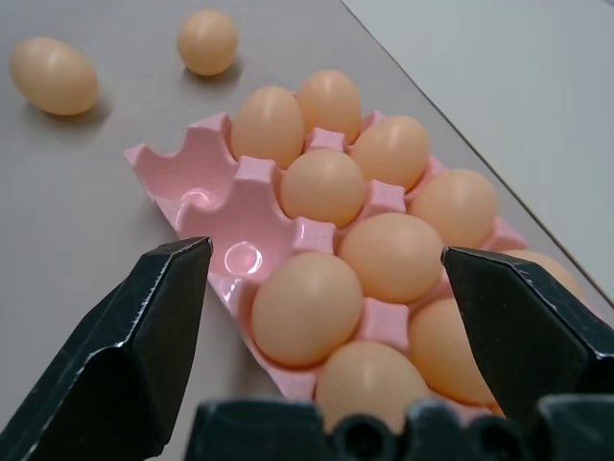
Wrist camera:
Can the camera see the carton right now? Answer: yes
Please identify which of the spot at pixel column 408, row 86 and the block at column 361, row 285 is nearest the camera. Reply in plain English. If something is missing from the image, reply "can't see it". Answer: can't see it
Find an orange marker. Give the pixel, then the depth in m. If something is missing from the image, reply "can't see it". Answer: can't see it
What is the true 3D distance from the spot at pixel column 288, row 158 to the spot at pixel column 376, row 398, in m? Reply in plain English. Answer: A straight line from the spot at pixel column 288, row 158 to the spot at pixel column 376, row 398 would be 0.120 m long.
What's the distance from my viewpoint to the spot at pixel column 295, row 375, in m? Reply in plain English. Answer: Looking through the camera, the spot at pixel column 295, row 375 is about 0.129 m away.
